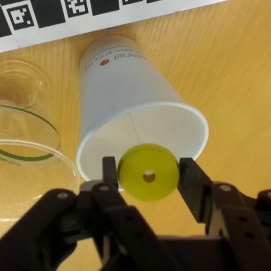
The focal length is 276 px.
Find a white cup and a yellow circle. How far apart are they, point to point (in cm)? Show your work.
White cup: pixel (116, 78), depth: about 17.9 cm
Yellow circle: pixel (148, 188), depth: about 16.2 cm
Gap in the image plane: about 7.1 cm
Depth gap = 17.9 - 16.2 = 1.7 cm
Straight-line distance = sqrt(gap in the image plane^2 + depth gap^2) = sqrt(7.1^2 + 1.7^2) = 7.3 cm
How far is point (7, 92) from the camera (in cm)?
23.3
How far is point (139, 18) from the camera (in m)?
0.20
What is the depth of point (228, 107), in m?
0.32
